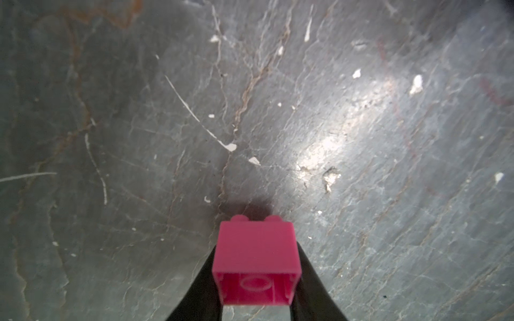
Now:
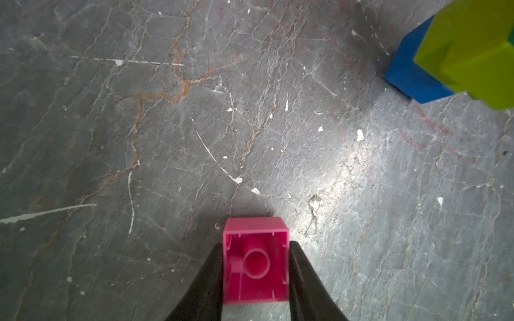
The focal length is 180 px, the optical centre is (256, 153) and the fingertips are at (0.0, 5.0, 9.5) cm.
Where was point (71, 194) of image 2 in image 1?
[21, 161]
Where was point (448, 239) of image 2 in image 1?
[487, 219]
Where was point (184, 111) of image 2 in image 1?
[141, 41]
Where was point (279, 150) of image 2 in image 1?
[290, 107]
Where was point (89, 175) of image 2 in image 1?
[34, 137]
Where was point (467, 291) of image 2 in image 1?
[484, 266]
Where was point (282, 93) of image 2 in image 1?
[302, 7]
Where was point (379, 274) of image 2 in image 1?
[391, 249]
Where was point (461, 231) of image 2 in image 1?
[508, 211]
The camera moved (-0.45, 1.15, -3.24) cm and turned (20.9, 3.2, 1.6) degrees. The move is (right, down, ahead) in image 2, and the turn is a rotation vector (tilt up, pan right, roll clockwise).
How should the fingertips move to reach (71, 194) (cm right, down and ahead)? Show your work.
Match in image 1: (21, 161)
Lens distortion: small
With the camera's turn undone = (21, 161) rotated by (-20.9, -3.2, -1.6) degrees = (-34, 243)
Disparity in x = -34 - 71 = -105 px
Pixels from centre = -34 - 256 = -290 px
Depth = (focal length * move right - pixels from centre * move ahead) / disparity = (180 * (-0.45) - (-290) * (-3.24)) / (-105) = (-81 - 939.6) / (-105) = -1020.6 / (-105) = 9.7 cm
Right of the camera = (x - centre x) * depth / focal length = (71 - 256) * 9.7 / 180 = -10.0 cm
Down from the camera = (y - centre y) * depth / focal length = (194 - 153) * 9.7 / 180 = 2.2 cm
From the fingertips = (right, down, depth) - fingertips = (-10.0, 2.2, 9.7) - (0.0, 5.0, 9.5) = (-10.0, -2.8, 0.2) cm
Would the fingertips close on that exact spot? no
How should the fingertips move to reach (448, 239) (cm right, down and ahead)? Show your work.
Match in image 1: (487, 219)
Lens distortion: small
With the camera's turn undone = (487, 219) rotated by (-20.9, -3.2, -1.6) degrees = (511, 292)
Disparity in x = 511 - 448 = 63 px
Pixels from centre = 511 - 256 = 255 px
Depth = (focal length * move right - pixels from centre * move ahead) / disparity = (180 * (-0.45) - 255 * (-3.24)) / 63 = (-81 - (-826.2)) / 63 = 745.2 / 63 = 11.8 cm
Right of the camera ≈ 12.6 cm
Down from the camera ≈ 5.3 cm
From the fingertips = (right, down, depth) - fingertips = (12.6, 5.3, 11.8) - (0.0, 5.0, 9.5) = (12.6, 0.3, 2.3) cm
Would the fingertips close on that exact spot? no
